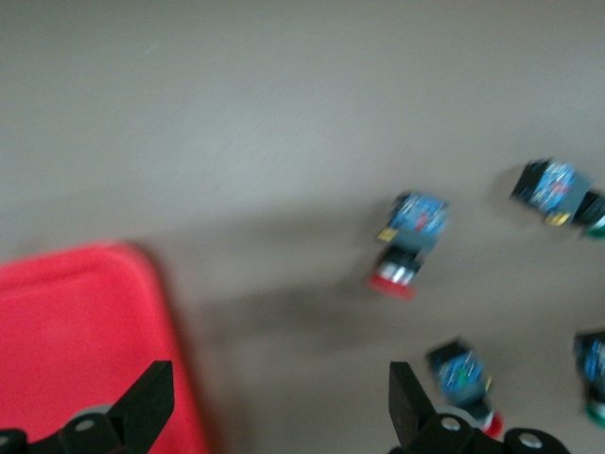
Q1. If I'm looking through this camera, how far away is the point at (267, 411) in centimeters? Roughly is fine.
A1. Approx. 32 cm.

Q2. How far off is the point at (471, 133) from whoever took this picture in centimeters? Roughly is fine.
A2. Approx. 30 cm.

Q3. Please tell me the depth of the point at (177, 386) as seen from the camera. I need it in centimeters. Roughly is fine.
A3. Approx. 28 cm.

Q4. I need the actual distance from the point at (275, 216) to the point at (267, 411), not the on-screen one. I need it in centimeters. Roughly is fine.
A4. Approx. 17 cm.

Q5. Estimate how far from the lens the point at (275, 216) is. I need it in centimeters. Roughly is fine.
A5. Approx. 30 cm.

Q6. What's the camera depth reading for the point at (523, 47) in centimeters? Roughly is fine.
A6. Approx. 29 cm.

